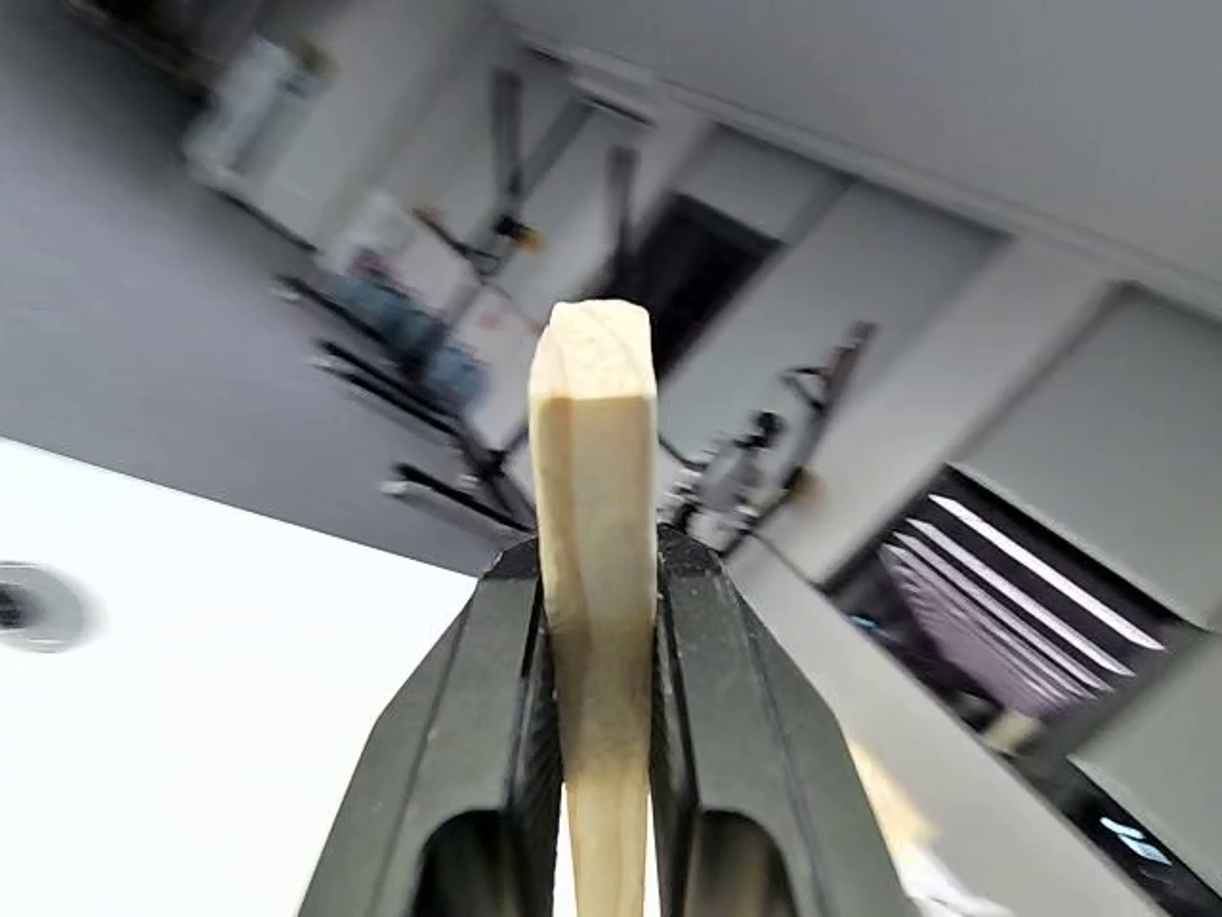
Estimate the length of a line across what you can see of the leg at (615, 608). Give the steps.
Actual span ~ 1.4 cm
Opposite edges: (545, 608), (655, 608)
Span in pixels = 655 - 545 = 110 px
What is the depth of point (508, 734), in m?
0.058
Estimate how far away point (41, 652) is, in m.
0.270
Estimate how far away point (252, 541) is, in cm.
44.1
